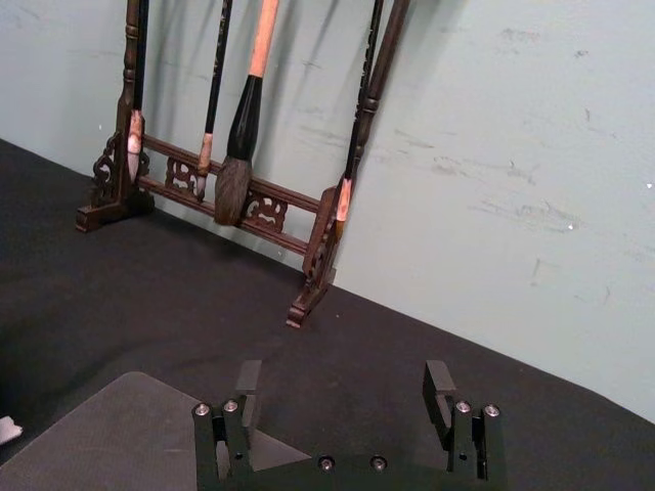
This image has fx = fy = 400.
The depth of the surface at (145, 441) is 9.2 inches.
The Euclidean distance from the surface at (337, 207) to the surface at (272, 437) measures 7.5 inches.
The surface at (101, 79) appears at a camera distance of 19.7 inches.
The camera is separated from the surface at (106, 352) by 11.3 inches.
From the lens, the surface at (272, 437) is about 10.2 inches away.
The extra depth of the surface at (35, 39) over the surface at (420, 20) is 7.0 inches.
